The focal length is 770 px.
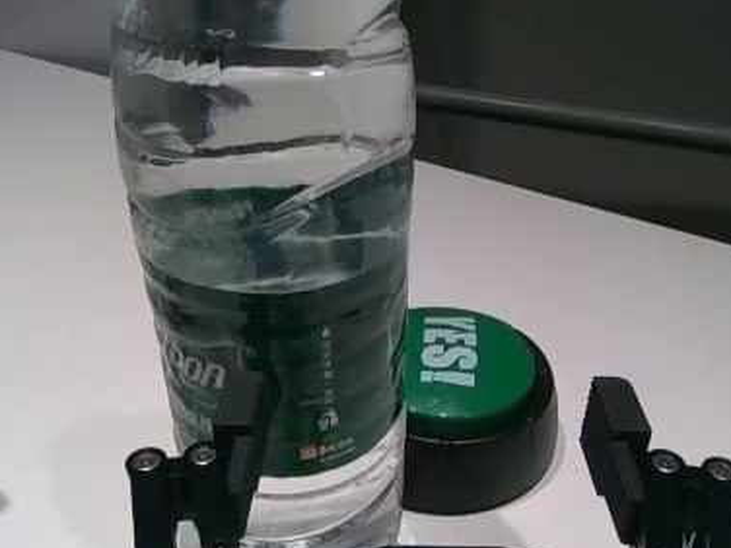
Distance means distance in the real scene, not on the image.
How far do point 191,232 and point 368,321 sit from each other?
4.1cm

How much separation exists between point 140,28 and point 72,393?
0.657 ft

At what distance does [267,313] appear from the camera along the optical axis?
0.15 meters

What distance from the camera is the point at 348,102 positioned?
0.13 metres

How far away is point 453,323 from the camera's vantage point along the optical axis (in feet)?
0.87

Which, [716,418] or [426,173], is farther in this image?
[426,173]

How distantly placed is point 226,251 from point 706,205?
82.9 centimetres

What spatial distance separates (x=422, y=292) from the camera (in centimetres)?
36.5

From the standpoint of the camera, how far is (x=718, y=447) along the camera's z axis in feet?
0.90

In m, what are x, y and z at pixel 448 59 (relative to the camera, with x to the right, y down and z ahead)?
(0.097, -0.252, 0.909)

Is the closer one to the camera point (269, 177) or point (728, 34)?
point (269, 177)

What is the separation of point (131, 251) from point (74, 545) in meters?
0.18

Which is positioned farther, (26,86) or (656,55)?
(656,55)

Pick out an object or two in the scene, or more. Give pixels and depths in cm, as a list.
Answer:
- green-topped button (473, 397): 23.8 cm
- bottle (263, 274): 14.3 cm

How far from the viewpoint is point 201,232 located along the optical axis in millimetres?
139

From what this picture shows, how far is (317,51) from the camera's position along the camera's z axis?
12.8 centimetres

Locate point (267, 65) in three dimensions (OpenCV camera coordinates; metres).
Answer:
(-0.016, -0.034, 0.126)

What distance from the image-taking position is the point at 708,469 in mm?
138
